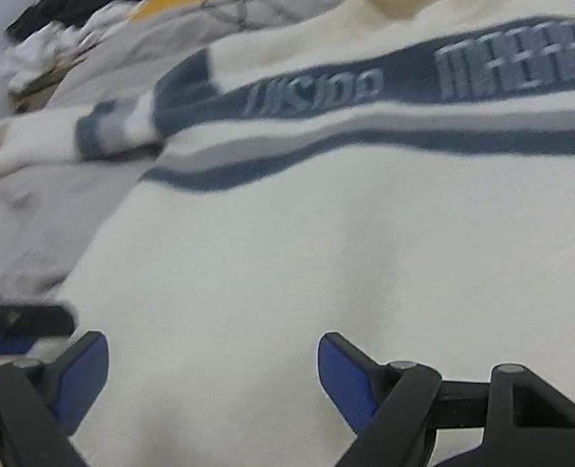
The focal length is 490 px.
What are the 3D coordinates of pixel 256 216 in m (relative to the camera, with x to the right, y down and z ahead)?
(-0.020, -0.011, 0.331)

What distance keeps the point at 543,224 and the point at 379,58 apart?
0.270m

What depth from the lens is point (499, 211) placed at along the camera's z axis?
260 mm

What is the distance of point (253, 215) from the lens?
0.333 m

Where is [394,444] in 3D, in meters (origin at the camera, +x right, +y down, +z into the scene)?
(0.017, 0.032, 0.069)

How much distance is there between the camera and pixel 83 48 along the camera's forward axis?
1.052 meters

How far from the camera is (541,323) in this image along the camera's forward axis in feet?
0.650

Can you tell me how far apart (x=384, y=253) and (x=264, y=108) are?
0.839 ft

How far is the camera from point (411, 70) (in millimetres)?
421

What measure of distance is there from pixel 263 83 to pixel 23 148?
332mm

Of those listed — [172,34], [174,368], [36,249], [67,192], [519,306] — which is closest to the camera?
[519,306]

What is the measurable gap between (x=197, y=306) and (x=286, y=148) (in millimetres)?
161

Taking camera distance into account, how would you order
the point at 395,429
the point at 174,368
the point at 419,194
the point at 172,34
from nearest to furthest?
1. the point at 395,429
2. the point at 174,368
3. the point at 419,194
4. the point at 172,34

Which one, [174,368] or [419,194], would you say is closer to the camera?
[174,368]

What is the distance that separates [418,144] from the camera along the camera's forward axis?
324 mm

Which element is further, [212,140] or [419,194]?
[212,140]

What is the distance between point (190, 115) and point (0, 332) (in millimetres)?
346

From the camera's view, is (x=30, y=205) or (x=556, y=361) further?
(x=30, y=205)

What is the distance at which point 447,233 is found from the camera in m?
0.260

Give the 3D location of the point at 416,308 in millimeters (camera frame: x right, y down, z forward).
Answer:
(63, 36, 230)

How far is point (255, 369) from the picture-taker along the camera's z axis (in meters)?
0.232

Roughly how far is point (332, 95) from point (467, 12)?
198 millimetres

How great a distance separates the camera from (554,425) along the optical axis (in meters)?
0.074
